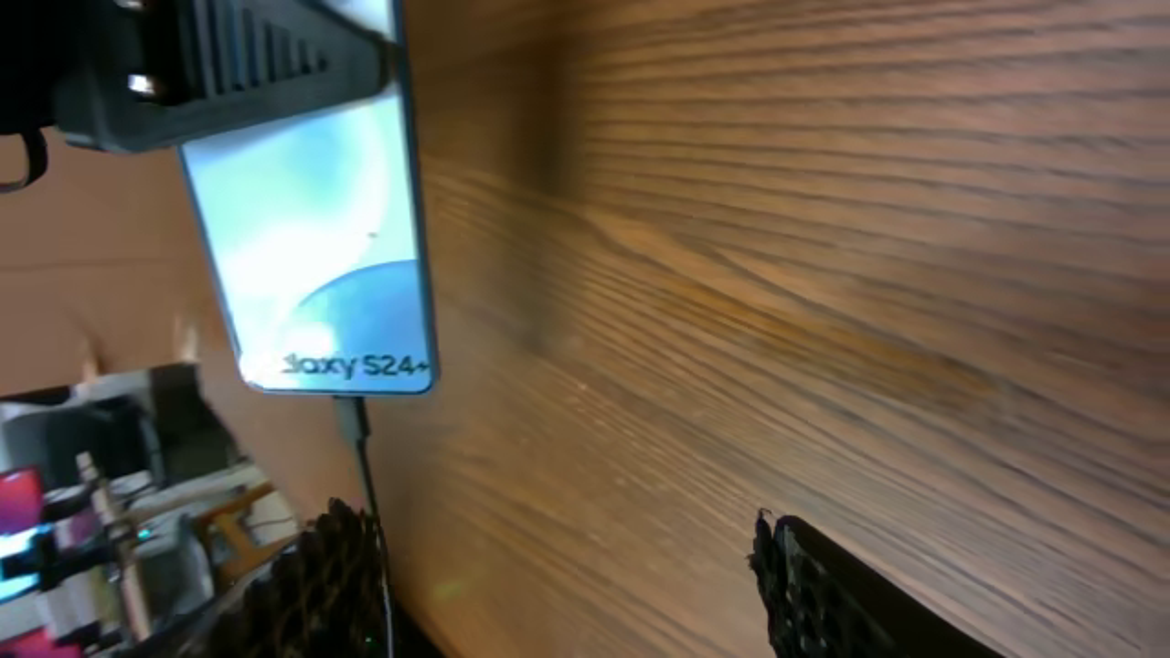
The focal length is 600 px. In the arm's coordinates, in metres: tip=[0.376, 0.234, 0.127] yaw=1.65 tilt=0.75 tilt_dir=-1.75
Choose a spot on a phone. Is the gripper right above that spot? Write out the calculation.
Phone: at (302, 181)
Where the gripper would land: (863, 357)
Gap right in the image ≈ -0.143 m
Gap up in the image ≈ 0.055 m
Image right, in the arm's axes = (cos(yaw), sin(yaw)) = (cos(1.65), sin(1.65)) = (-0.079, 0.997)
Image up, in the arm's axes = (-sin(yaw), cos(yaw)) = (-0.997, -0.079)
Move = gap right · image right + gap up · image up = -0.143 · (-0.079, 0.997) + 0.055 · (-0.997, -0.079) = (-0.044, -0.147) m
Target = tip + move = (0.376, 0.234) + (-0.044, -0.147) = (0.332, 0.087) m
Distance to move = √((-0.044)² + (-0.147)²) = 0.153 m
Lined up (within 0.02 m)? 0.153 ≥ 0.02, so no
